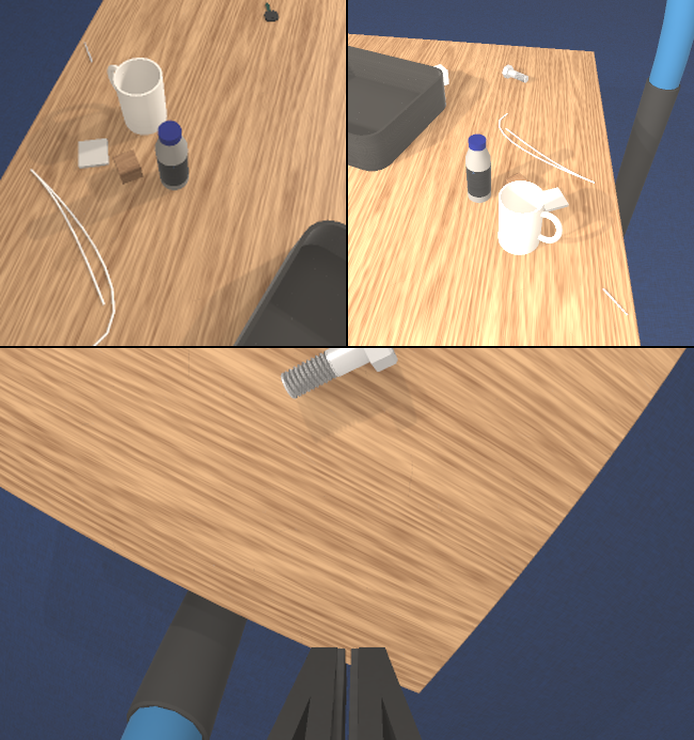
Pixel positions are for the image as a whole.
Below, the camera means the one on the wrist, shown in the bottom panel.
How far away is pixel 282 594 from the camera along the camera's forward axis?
0.423 metres

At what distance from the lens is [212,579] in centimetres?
42.0

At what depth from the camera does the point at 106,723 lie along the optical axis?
5.853 feet

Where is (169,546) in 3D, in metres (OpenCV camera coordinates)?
(-0.144, 0.003, 0.407)

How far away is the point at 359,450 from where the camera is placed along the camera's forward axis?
1.187 feet

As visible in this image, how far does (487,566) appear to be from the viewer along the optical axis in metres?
0.402

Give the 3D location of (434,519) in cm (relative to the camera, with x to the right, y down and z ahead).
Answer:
(6.5, -1.8, 38.5)

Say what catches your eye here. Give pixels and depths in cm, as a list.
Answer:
- bolt (343, 358): 30.7 cm

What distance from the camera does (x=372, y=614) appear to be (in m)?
0.429

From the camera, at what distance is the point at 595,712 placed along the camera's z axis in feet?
5.391

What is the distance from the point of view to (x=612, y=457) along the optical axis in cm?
119.6
